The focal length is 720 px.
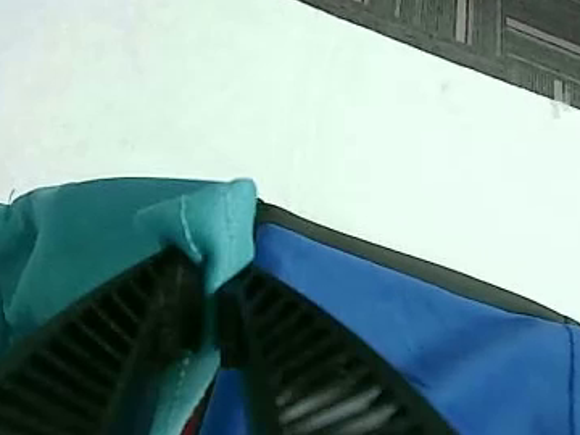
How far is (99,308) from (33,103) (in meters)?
0.260

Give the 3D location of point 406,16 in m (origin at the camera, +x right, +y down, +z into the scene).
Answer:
(0.235, -0.403, 1.455)

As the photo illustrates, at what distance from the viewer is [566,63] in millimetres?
1572

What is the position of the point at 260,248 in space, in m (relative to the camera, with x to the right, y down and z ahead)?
(-0.013, 0.014, 0.319)

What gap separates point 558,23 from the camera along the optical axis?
1.616 meters

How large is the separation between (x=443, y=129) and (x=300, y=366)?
0.347 m

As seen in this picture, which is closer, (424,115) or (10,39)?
(10,39)

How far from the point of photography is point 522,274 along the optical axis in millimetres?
412

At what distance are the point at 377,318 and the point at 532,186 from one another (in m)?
0.173

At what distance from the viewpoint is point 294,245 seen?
1.062ft

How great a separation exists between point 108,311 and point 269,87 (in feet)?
0.975

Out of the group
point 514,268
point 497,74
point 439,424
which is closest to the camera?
point 439,424

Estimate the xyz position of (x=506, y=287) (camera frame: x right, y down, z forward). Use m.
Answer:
(0.116, 0.037, 0.405)

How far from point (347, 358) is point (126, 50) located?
30.4cm

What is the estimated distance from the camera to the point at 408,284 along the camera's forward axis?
1.097 ft

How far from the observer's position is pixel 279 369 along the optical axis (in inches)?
4.01

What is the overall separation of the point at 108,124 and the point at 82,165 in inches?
1.03

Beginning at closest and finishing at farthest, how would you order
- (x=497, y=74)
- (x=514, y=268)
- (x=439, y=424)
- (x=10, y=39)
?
(x=439, y=424) → (x=10, y=39) → (x=514, y=268) → (x=497, y=74)

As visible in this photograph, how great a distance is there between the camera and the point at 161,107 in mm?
368

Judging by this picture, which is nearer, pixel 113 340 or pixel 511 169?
pixel 113 340

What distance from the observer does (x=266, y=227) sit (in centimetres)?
32.8

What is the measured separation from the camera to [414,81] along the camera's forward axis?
43.7cm

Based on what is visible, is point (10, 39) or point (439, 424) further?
point (10, 39)
